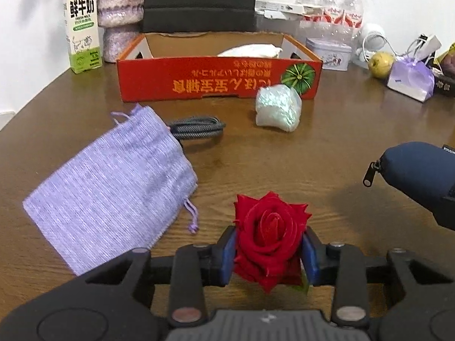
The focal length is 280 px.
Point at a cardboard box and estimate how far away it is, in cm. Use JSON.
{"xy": [161, 66], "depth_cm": 37.4}
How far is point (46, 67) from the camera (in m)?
0.612
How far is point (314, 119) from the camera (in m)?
0.410
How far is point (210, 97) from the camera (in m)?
0.433
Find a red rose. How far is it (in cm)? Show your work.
Pixel: (271, 225)
Opposite edges: (272, 192), (272, 288)
Size in the image = 288 - 192 = 96 px
Real size ≈ 5.2 cm
Distance = focal length * real size / size in the image = 280 * 5.2 / 96 = 15.2 cm
